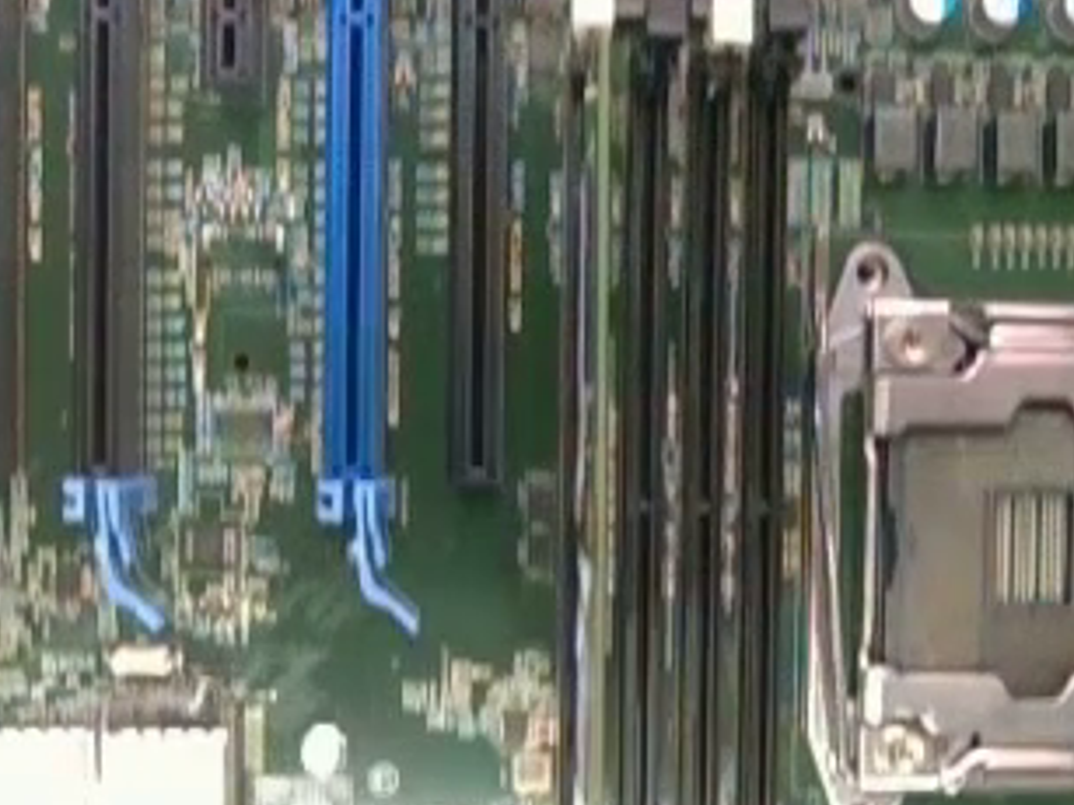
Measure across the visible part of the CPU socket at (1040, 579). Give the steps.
Actual span ~ 8.3 cm
Edge pixels: (1040, 306), (1040, 792)
Span in the image = 792 - 306 = 486 px
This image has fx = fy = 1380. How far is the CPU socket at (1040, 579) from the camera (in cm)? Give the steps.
Depth = focal length * actual span / span in the image = 1380 * 8.3 / 486 = 23.6 cm
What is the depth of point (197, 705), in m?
0.23
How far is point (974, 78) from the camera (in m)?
0.24
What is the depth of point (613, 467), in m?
0.23
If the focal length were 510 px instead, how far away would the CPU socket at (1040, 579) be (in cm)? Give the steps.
Depth = focal length * actual span / span in the image = 510 * 8.3 / 486 = 8.7 cm
